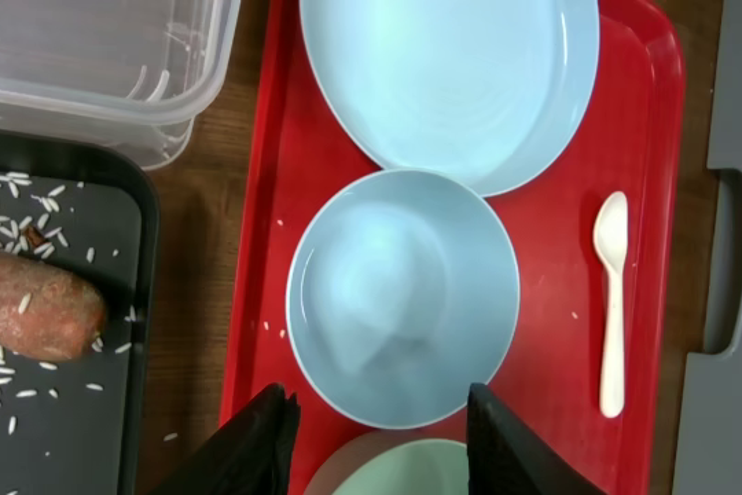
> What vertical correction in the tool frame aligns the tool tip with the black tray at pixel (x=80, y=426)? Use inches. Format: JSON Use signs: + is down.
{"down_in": 3.3}
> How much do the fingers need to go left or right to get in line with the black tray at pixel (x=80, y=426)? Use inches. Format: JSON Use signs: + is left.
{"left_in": 5.2}
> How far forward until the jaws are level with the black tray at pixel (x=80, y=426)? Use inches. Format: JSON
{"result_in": 2.7}
